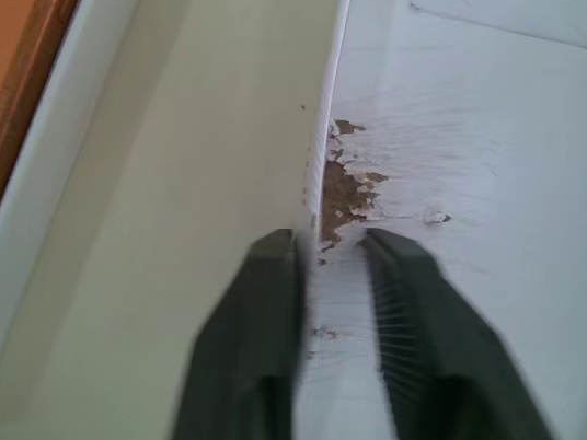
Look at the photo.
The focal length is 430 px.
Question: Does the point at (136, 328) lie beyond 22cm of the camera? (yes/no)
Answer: No

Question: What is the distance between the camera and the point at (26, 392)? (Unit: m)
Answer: Depth: 0.103m.

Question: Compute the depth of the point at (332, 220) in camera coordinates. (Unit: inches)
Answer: Somewhere near 4.0in.

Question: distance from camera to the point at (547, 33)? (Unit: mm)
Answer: 114mm.

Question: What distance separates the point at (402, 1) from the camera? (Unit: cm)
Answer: Its depth is about 11.1cm.

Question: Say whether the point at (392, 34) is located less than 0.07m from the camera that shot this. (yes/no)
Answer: No

